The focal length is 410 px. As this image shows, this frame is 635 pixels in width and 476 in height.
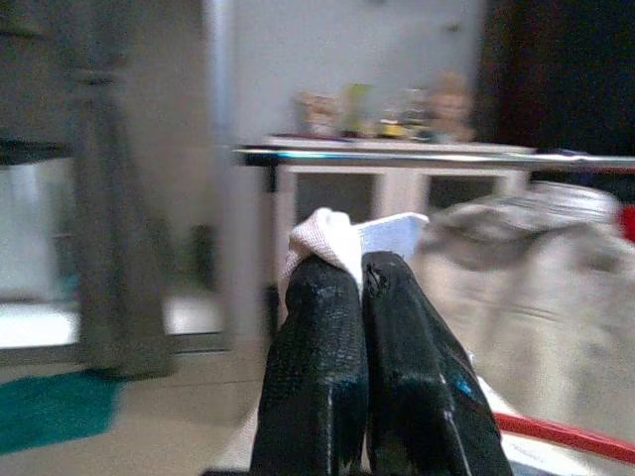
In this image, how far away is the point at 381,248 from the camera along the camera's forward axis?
0.259 feet

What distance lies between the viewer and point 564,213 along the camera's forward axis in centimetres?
50.2

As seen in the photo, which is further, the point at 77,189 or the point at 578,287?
the point at 77,189

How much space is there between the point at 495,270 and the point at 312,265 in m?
0.580

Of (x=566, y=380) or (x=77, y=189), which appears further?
(x=77, y=189)

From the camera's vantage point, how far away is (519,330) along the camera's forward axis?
1.716 feet

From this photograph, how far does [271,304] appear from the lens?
536 mm

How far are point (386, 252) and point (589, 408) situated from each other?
23.58 inches

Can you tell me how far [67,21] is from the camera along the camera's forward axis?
3.321 feet

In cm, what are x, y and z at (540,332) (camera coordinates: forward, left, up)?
(50.7, -27.6, -12.1)

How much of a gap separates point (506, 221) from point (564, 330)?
157 millimetres

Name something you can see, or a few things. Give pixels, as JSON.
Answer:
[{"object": "rail", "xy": [437, 157]}]

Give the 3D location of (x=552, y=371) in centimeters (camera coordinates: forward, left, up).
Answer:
(50.1, -28.8, -16.8)

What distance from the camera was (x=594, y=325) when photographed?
51.7 centimetres

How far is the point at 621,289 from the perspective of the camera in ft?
1.648

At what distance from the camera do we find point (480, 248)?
599 millimetres

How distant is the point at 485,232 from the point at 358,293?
55.3 cm

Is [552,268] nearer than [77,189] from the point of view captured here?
Yes
